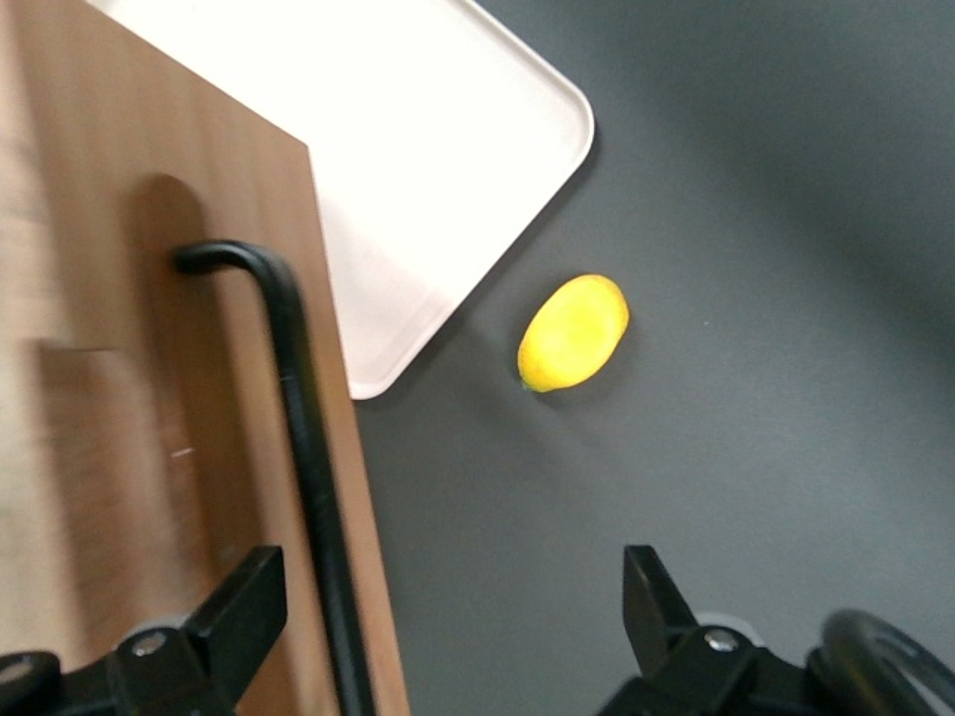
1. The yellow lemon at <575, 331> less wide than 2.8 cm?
no
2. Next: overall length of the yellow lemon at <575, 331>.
approx. 8.3 cm
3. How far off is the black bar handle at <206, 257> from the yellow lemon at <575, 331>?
approx. 23.9 cm
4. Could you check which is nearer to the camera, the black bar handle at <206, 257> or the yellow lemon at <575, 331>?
the black bar handle
